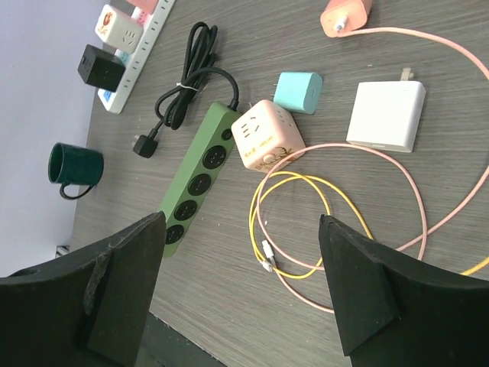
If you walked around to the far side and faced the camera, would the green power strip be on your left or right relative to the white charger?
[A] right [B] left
[A] right

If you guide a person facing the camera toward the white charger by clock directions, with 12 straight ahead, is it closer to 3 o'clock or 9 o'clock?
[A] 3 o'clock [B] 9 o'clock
[B] 9 o'clock

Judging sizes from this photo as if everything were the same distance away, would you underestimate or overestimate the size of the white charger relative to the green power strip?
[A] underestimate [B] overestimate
[B] overestimate

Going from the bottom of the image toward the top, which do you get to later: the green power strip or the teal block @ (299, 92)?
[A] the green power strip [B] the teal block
[B] the teal block

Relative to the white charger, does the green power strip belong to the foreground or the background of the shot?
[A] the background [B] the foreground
[A] the background

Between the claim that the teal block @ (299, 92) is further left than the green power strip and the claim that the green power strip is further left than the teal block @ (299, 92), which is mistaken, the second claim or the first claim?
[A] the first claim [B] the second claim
[A] the first claim

